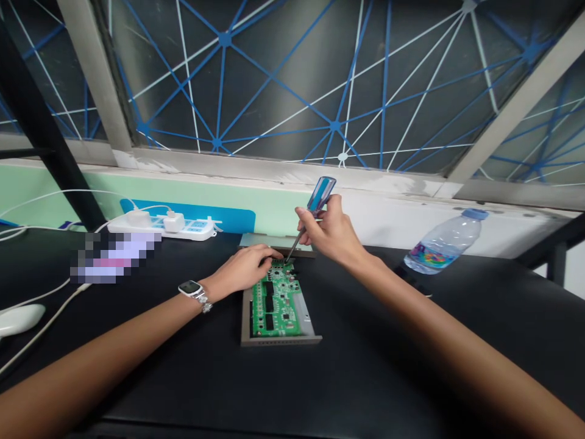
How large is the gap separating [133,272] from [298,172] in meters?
0.487

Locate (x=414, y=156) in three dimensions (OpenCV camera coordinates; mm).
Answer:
(284, -199, 503)

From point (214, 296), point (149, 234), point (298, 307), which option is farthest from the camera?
point (149, 234)

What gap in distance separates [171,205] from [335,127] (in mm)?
454

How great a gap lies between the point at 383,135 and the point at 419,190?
0.711 ft

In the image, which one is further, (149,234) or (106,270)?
(149,234)

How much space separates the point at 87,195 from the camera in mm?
383

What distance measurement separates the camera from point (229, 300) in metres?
0.295

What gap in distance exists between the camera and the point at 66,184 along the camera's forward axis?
0.351 meters

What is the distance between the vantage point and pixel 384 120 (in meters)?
0.441

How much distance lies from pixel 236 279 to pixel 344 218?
0.649 ft

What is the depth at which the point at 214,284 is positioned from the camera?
0.260 meters

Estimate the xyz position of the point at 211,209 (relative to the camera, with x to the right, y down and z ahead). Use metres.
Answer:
(-0.208, -0.034, 0.465)

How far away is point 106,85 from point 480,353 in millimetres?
776

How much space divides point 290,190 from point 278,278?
271mm

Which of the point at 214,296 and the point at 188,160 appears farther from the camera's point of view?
the point at 188,160

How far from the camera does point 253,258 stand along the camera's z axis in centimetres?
31.1

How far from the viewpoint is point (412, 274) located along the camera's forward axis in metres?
0.513

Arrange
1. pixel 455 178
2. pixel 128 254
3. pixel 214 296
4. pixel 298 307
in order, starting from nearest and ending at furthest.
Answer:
pixel 214 296, pixel 298 307, pixel 128 254, pixel 455 178

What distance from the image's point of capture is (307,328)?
28.6 cm

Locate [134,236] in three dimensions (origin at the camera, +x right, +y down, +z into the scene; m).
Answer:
(-0.343, 0.049, 0.373)

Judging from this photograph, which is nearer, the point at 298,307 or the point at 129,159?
the point at 298,307

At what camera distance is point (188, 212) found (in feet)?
1.535
